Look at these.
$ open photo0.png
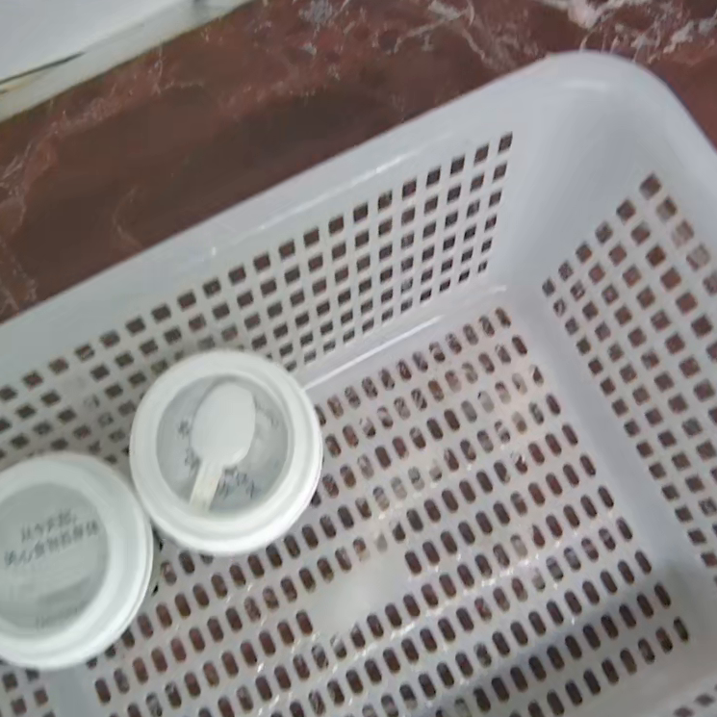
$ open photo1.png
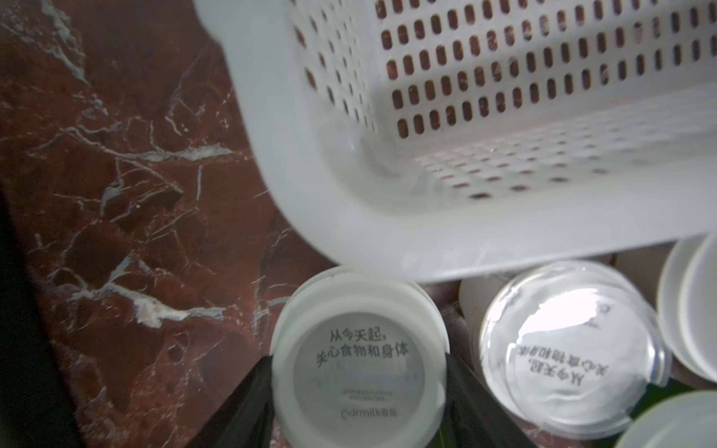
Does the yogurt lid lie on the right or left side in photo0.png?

Left

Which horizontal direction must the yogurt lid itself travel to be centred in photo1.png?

Left

